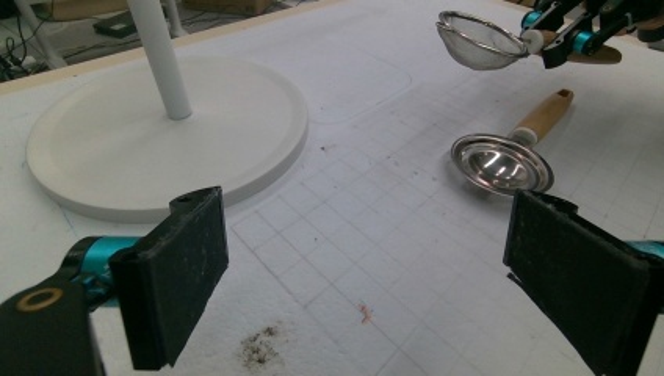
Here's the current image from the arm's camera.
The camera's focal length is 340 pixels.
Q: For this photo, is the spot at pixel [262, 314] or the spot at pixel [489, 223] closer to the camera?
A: the spot at pixel [262, 314]
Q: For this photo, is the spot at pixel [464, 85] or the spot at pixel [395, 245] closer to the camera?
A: the spot at pixel [395, 245]
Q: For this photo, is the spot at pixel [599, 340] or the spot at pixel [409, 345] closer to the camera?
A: the spot at pixel [599, 340]
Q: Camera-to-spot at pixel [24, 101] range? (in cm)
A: approx. 29.8 cm
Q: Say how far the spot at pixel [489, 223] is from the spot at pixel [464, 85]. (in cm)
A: approx. 19.1 cm
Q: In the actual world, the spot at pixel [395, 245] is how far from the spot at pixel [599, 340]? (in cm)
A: approx. 14.4 cm
